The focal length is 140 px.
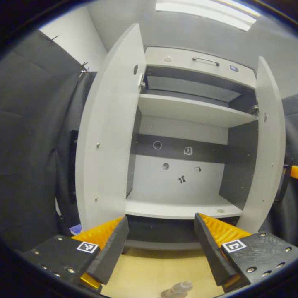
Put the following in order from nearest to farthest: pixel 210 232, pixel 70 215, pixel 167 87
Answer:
1. pixel 210 232
2. pixel 167 87
3. pixel 70 215

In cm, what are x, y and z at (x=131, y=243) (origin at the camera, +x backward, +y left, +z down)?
(-42.7, 8.4, 45.5)

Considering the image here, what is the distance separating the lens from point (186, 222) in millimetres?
631

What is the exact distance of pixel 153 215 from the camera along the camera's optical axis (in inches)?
16.72

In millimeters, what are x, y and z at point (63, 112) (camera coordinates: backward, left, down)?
(-813, 648, -310)

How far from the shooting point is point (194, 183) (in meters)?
0.69

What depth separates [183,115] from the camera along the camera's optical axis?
61.7cm

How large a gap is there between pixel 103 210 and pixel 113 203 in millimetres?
67

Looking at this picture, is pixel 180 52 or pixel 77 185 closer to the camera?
pixel 77 185

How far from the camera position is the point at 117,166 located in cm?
31.3

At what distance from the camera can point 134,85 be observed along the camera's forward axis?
0.36 m

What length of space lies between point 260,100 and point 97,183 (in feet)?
2.10

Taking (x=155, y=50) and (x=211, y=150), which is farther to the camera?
(x=211, y=150)

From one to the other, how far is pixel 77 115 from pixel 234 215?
1172mm

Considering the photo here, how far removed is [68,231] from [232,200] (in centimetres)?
130.3

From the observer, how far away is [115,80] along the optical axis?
0.22 metres

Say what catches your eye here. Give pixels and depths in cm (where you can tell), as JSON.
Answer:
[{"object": "cabinet", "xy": [182, 112], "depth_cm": 55.2}, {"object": "bottle", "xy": [178, 288]}]

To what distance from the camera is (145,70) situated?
1.605 ft
